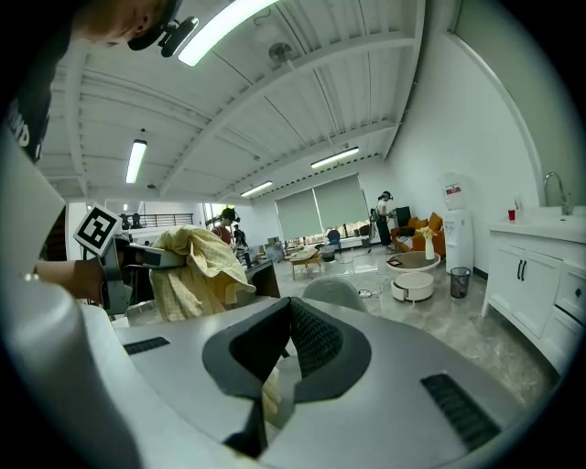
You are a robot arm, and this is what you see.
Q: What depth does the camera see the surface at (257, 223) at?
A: It's about 5.6 m away.
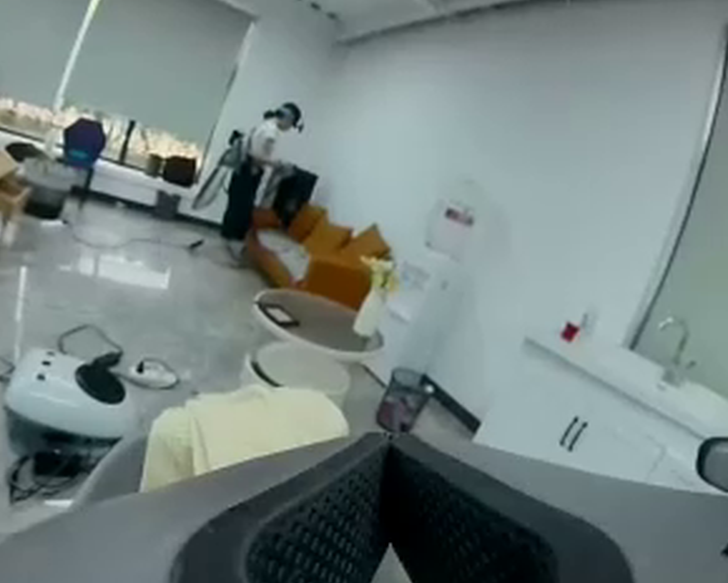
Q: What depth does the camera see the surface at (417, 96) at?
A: It's about 2.8 m away.
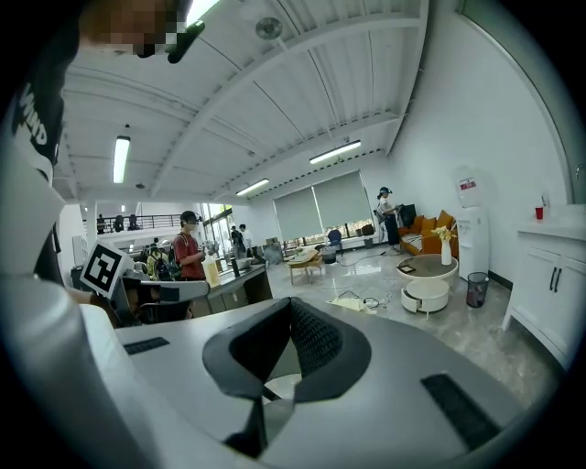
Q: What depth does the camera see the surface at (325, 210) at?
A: It's about 4.6 m away.
